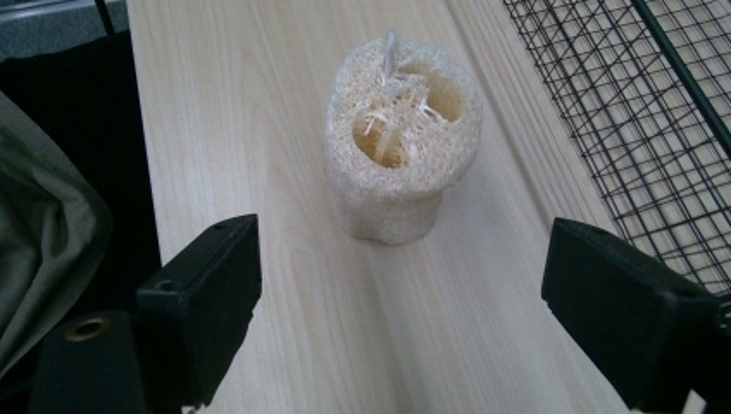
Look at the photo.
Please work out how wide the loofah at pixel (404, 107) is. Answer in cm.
It measures about 5.7 centimeters.
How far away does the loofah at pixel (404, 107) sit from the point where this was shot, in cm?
13.9 centimeters or so.
